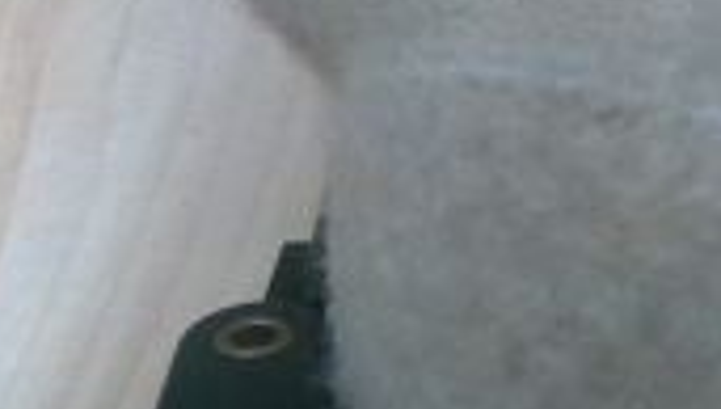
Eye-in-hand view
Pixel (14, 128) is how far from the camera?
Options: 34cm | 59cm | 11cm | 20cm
20cm
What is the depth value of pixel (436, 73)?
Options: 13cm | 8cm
8cm
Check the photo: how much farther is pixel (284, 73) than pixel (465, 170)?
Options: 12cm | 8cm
12cm
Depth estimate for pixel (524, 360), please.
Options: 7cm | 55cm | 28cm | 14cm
7cm
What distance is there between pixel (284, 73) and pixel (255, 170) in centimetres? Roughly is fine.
2cm.
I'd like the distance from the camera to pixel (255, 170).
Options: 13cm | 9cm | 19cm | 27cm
19cm
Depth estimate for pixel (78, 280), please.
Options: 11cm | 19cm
19cm
